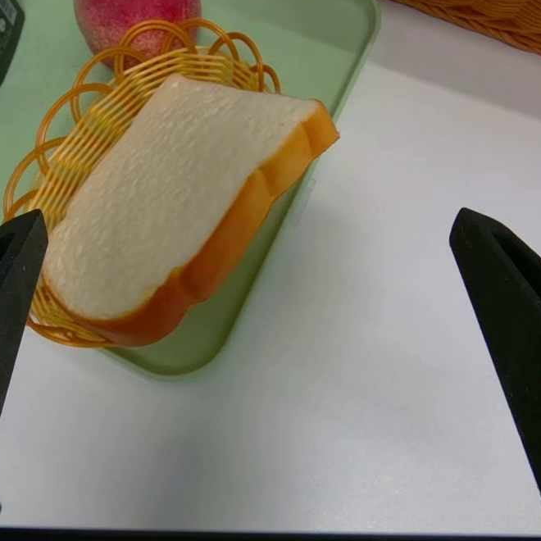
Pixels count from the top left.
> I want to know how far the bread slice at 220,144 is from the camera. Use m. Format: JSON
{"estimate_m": 0.235}
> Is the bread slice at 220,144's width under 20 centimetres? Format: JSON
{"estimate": true}
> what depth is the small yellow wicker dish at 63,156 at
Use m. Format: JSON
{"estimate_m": 0.280}
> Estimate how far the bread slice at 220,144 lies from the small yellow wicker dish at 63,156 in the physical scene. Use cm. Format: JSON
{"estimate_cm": 9.3}
